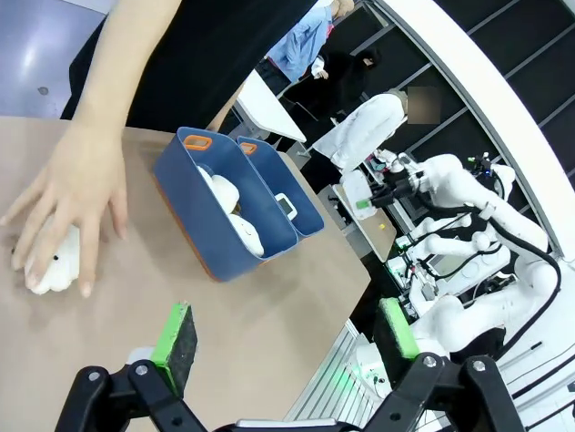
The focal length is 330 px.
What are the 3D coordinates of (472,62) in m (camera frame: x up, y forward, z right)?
(2.039, 3.560, 2.448)

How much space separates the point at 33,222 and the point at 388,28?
504.7 centimetres

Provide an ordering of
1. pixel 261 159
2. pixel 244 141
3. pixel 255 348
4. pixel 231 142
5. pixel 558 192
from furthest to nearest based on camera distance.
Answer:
pixel 558 192 > pixel 261 159 > pixel 244 141 > pixel 231 142 > pixel 255 348

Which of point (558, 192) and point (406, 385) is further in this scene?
point (558, 192)

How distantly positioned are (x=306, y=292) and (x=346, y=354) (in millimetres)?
414

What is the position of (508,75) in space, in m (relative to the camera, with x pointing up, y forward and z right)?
(1.842, 3.339, 2.869)

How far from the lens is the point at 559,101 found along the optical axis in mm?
3008

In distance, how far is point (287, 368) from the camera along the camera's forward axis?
541 millimetres

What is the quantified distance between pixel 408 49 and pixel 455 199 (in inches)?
163.50

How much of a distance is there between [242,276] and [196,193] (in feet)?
0.59

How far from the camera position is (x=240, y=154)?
0.70 m

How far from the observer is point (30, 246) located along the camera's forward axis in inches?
10.54

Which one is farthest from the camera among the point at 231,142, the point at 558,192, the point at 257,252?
the point at 558,192

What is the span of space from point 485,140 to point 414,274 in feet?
8.76

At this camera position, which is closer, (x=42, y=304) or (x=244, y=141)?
(x=42, y=304)

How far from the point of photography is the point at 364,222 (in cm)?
233.6

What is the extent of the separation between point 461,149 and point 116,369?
14.976 ft

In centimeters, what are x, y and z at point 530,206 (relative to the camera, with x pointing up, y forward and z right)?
(13.8, 350.4, 319.4)

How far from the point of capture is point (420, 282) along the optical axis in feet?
7.65

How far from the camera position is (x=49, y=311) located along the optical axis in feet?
0.92

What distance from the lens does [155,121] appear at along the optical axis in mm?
668

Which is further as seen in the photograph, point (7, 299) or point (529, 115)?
point (529, 115)

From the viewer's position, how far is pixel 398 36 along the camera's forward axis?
13.401ft
